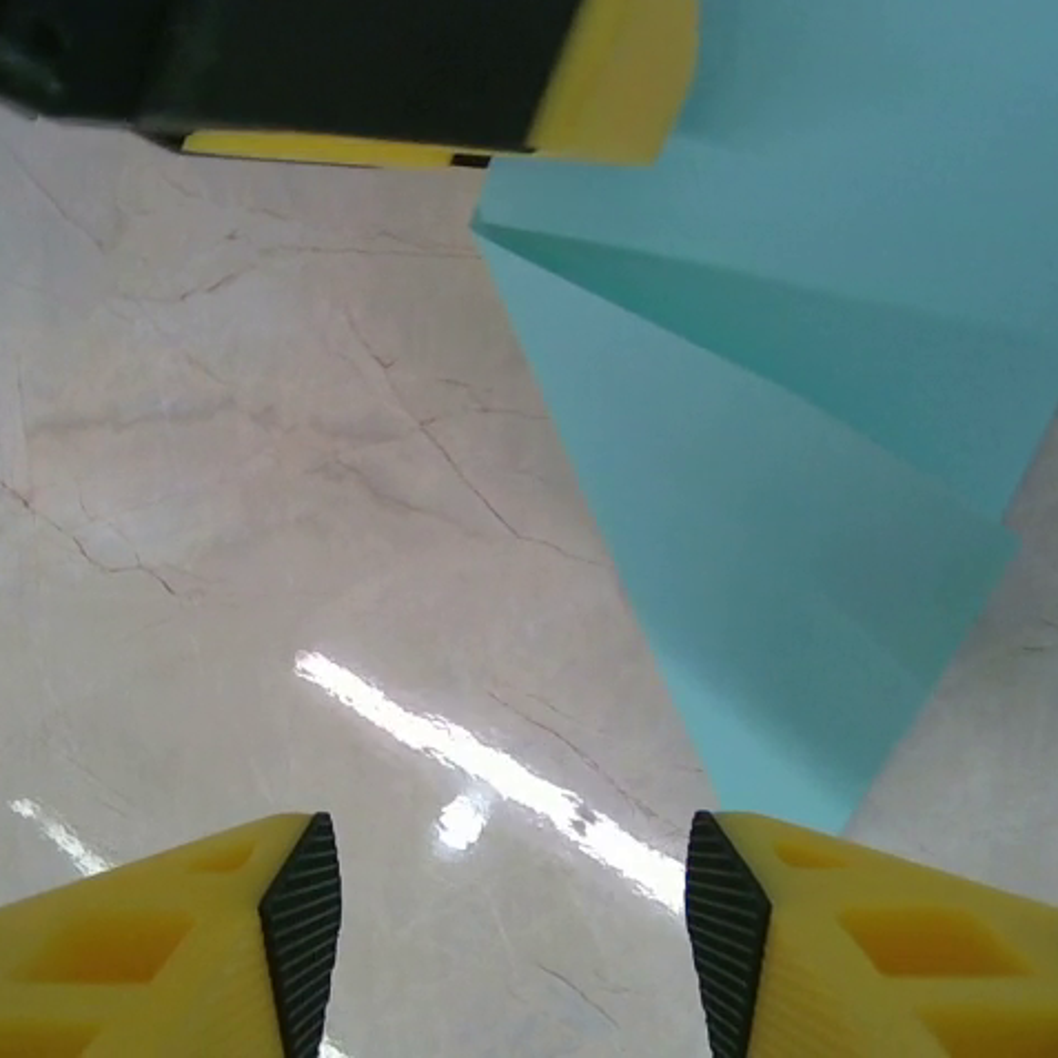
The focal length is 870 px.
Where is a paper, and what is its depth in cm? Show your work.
Pixel: (806, 336)
Edges: (490, 180), (1040, 432)
Size in pixels = sqrt((1040 - 490)^2 + (432 - 180)^2) = 605 px
True size ≈ 10.6 cm
Distance from the camera = focal length * true size / size in pixels = 870 * 10.6 / 605 = 15.2 cm
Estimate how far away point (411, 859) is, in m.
0.183
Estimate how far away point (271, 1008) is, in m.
0.071
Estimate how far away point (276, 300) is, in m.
0.189
